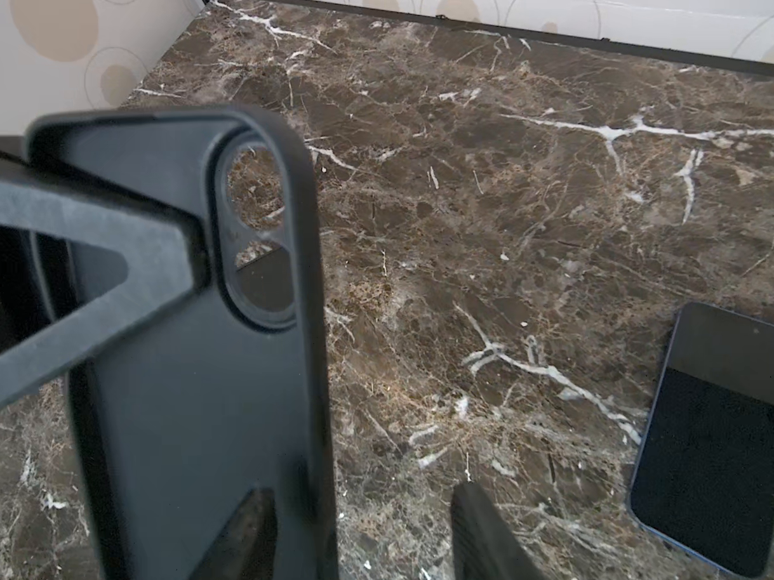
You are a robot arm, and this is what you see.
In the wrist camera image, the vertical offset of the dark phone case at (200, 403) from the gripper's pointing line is 1.4cm up.
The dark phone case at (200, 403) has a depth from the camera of 10.2cm.
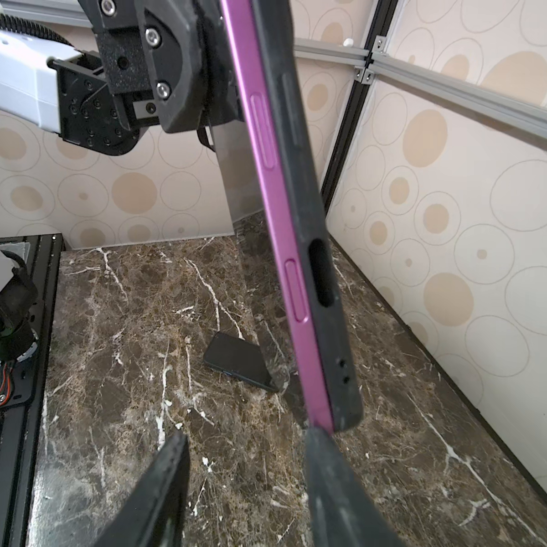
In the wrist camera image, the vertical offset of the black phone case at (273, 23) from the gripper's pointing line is 10.4cm up.
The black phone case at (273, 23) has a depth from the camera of 7.4cm.
